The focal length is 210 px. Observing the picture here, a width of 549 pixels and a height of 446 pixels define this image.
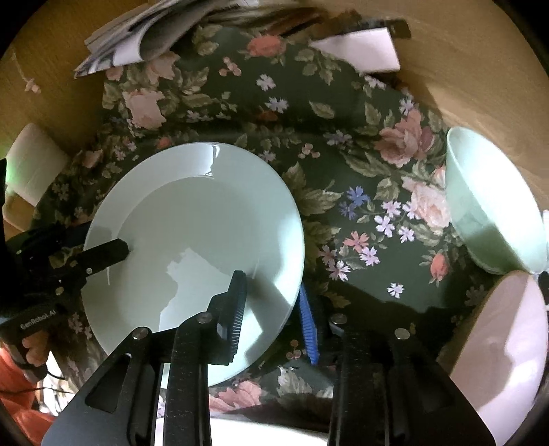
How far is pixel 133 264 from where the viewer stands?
0.405ft

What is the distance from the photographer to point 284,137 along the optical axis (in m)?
0.16

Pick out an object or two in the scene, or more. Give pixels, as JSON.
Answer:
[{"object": "pale green ceramic bowl", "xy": [487, 206]}]

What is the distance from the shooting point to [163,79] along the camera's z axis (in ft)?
0.38

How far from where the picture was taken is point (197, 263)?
11.9 cm

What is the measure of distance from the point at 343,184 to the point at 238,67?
0.337ft

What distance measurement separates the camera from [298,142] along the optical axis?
152 mm

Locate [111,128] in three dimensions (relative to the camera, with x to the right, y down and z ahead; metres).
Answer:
(-0.189, -0.119, 0.181)

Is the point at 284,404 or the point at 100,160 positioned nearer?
the point at 284,404

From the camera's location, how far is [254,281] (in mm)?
106

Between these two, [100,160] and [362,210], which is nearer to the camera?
[362,210]

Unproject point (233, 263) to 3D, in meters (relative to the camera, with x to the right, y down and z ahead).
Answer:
(-0.020, 0.020, 0.115)

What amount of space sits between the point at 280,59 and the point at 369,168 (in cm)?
9.4

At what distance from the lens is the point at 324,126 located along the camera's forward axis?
0.14m

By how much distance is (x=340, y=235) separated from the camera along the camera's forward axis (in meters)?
0.12

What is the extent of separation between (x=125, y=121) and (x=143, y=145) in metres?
0.04

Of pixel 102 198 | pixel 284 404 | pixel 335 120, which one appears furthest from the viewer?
pixel 102 198
